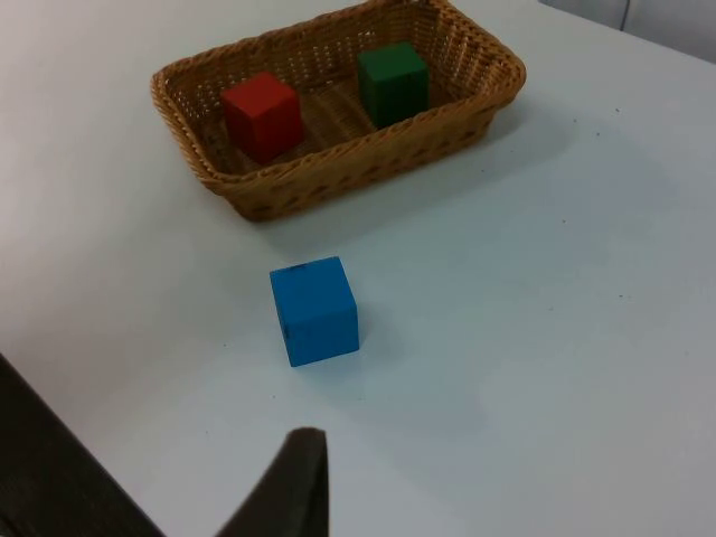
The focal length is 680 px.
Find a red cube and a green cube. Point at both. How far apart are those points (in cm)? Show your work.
Red cube: pixel (262, 109), depth ≈ 57.1 cm
Green cube: pixel (394, 81), depth ≈ 59.3 cm
Offset in the image plane ≈ 11.5 cm
Depth offset = 59.3 − 57.1 = 2.2 cm
Distance = √(offset in the image plane² + depth offset²) = √(11.5² + 2.2²) = 11.7 cm
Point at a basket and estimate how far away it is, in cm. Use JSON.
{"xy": [344, 156], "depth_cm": 52.4}
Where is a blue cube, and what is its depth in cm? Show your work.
Position in the image: (314, 299)
Edge pixels: (305, 264), (328, 357)
Size in pixels = √((328 − 305)² + (357 − 264)²) = 96 px
True size ≈ 6.7 cm
Depth = focal length × true size / size in pixels = 680 × 6.7 / 96 = 47.5 cm
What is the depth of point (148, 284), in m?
0.530
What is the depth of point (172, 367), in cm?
47.8
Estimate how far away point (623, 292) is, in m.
0.503
